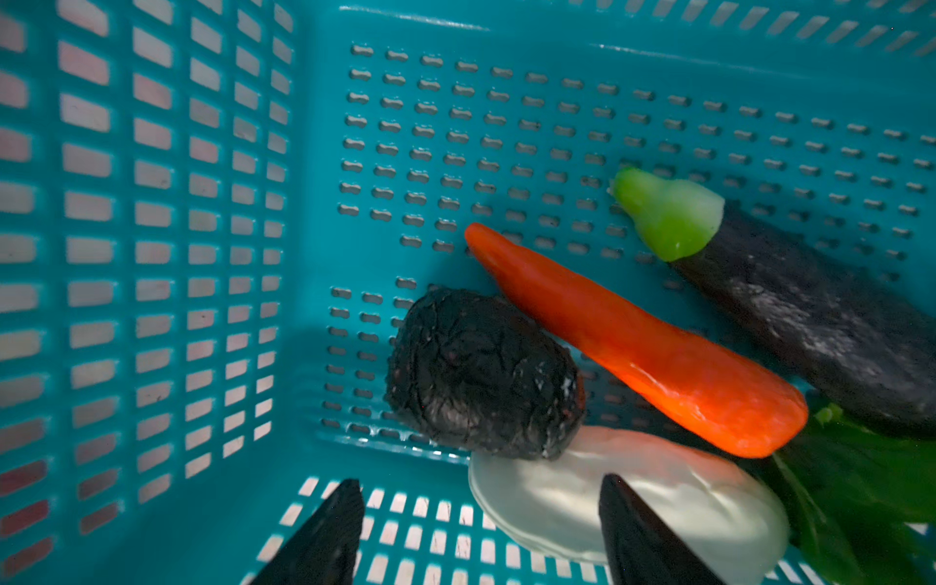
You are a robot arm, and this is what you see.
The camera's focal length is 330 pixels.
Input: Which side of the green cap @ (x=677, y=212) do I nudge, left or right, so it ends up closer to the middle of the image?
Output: Right
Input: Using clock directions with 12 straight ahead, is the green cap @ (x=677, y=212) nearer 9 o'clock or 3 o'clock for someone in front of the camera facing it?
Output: 9 o'clock
